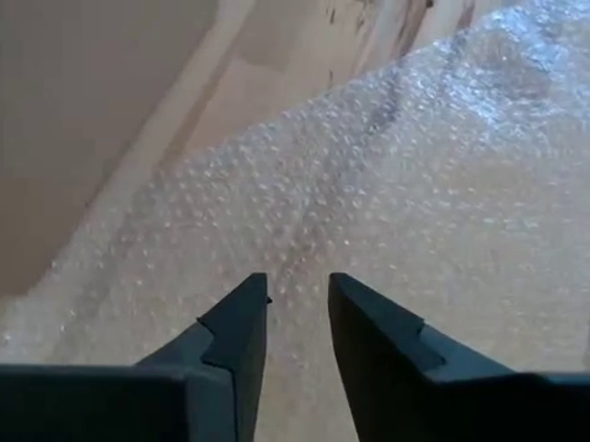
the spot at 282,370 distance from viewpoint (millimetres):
217
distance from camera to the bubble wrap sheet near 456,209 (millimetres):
246
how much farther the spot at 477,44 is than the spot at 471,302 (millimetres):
62
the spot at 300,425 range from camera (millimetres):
208
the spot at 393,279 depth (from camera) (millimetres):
233
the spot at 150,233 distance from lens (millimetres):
249
